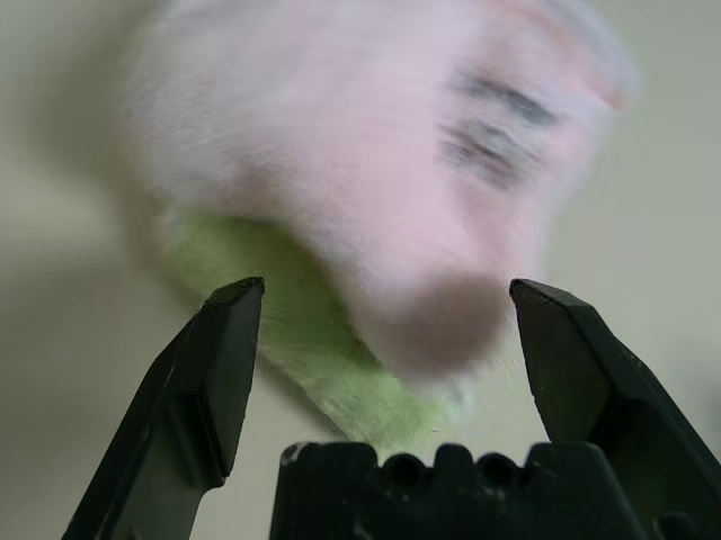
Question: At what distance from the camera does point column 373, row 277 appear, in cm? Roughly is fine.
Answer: ~13 centimetres

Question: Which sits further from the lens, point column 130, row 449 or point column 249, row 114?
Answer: point column 249, row 114

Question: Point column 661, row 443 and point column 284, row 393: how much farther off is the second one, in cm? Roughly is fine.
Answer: ~12 centimetres

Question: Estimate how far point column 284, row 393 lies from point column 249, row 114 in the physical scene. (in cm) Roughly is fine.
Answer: ~12 centimetres

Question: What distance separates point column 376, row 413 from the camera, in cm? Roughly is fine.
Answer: ~17 centimetres

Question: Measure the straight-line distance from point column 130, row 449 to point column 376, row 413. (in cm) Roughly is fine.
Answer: ~12 centimetres

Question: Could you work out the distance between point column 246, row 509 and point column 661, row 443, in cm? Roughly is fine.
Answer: ~15 centimetres

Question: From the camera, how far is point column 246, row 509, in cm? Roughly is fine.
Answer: ~17 centimetres

